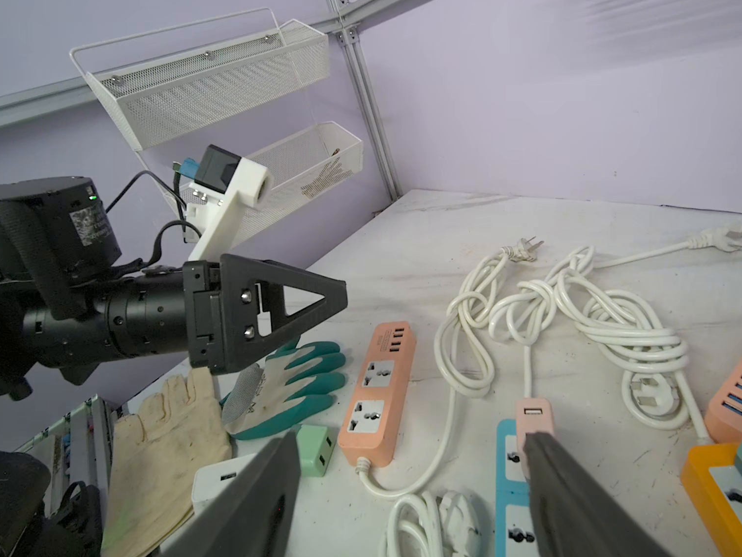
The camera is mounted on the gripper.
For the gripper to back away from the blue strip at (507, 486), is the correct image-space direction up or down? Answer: Up
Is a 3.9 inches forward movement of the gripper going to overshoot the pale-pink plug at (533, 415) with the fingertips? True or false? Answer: False
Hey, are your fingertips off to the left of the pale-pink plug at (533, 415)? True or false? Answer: True
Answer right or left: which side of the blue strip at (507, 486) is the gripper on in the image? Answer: Left
